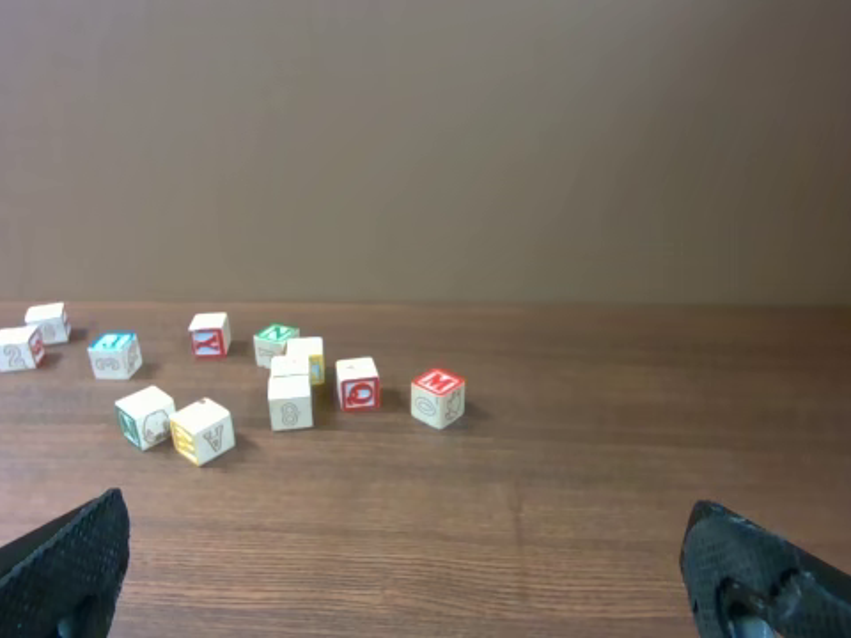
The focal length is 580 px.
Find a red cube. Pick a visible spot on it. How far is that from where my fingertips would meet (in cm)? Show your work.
Where the fingertips would meet: pixel (404, 528), depth ≈ 9.5 cm
Red cube: pixel (438, 397), depth ≈ 41.5 cm
Ahead = object depth − fingertip depth = 41.5 − 9.5 = 32.0 cm
Right of the fingertips ≈ 2.4 cm
Down from the fingertips ≈ 2.3 cm
Total distance = √(ahead² + right² + down²) = √(32.0² + 2.4² + 2.3²) = 32.2 cm
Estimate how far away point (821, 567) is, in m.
0.07
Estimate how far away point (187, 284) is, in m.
0.63
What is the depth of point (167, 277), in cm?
63.1
